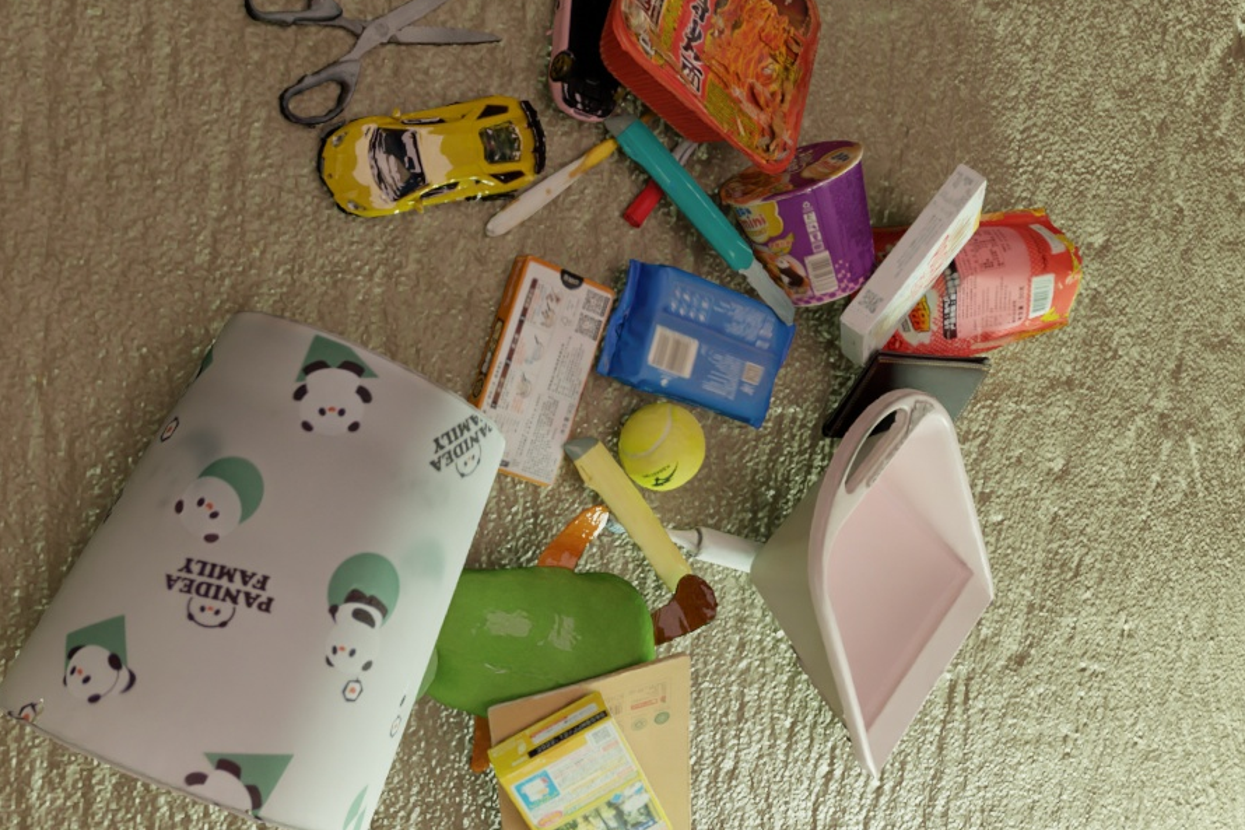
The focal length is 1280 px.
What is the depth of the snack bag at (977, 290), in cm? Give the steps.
Edge pixels: (1042, 208), (928, 355)
Real span across the view: about 15.7 cm
Apparent span = sqrt((1042 - 928)^2 + (355 - 208)^2) = 186 px
Depth = focal length * real span / apparent span = 1280 * 15.7 / 186 = 108.0 cm
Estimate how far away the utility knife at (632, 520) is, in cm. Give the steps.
Edge pixels: (575, 438), (681, 578)
Real span across the view: about 13.1 cm
Apparent span = sqrt((681 - 575)^2 + (578 - 438)^2) = 176 px
Depth = focal length * real span / apparent span = 1280 * 13.1 / 176 = 95.3 cm
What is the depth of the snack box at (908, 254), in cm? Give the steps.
Edge pixels: (984, 177), (843, 354)
Real span across the view: about 17.8 cm
Apparent span = sqrt((984 - 843)^2 + (354 - 177)^2) = 226 px
Depth = focal length * real span / apparent span = 1280 * 17.8 / 226 = 100.8 cm
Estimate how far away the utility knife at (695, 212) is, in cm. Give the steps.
Edge pixels: (613, 117), (793, 312)
Real span across the view: about 19.7 cm
Apparent span = sqrt((793 - 613)^2 + (312 - 117)^2) = 265 px
Depth = focal length * real span / apparent span = 1280 * 19.7 / 265 = 95.2 cm
